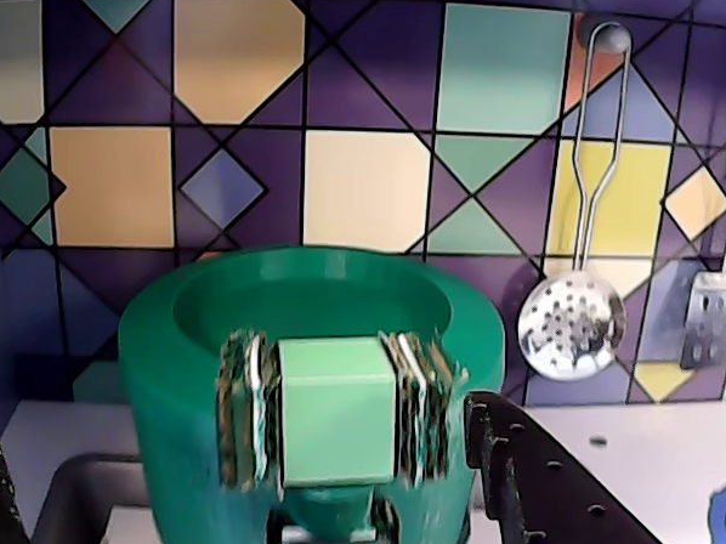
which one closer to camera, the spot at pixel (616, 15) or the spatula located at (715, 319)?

The spot at pixel (616, 15)

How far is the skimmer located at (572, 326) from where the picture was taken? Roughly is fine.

~33 centimetres

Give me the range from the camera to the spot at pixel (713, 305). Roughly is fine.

~34 centimetres

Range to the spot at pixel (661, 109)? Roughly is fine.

~31 centimetres

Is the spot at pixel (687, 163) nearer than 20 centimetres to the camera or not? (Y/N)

N

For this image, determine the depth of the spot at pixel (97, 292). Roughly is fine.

~33 centimetres

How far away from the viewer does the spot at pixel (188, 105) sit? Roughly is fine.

~30 centimetres

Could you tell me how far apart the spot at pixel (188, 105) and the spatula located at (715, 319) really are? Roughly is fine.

~25 centimetres

